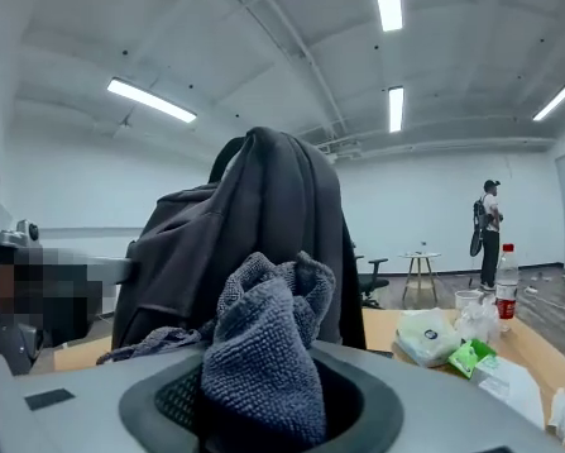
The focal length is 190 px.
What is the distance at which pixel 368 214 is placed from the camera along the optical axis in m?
4.25

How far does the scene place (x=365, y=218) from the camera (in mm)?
4269

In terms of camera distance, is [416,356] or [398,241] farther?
[398,241]

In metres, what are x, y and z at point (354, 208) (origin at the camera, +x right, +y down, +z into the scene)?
(1.686, -0.442, 4.409)

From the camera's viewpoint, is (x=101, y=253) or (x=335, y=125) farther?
(x=335, y=125)

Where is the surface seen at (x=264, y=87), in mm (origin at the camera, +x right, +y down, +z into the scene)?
(-242, -2286, 2817)

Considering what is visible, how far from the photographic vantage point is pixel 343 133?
4198mm

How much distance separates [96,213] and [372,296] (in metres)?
4.43

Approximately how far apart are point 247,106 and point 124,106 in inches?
81.18

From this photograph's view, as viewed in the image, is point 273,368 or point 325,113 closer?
point 273,368

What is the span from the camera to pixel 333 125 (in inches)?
155.57

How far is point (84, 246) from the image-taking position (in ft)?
6.63

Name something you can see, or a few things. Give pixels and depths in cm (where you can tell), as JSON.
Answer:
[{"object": "backpack", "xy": [273, 210]}, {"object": "cloth", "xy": [268, 348], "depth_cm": 6.5}]

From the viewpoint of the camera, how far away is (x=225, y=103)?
2972 mm

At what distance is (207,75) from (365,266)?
467.7 centimetres

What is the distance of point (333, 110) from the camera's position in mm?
3605

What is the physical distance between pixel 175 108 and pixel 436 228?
16.644ft

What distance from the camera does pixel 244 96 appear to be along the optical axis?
2930 millimetres
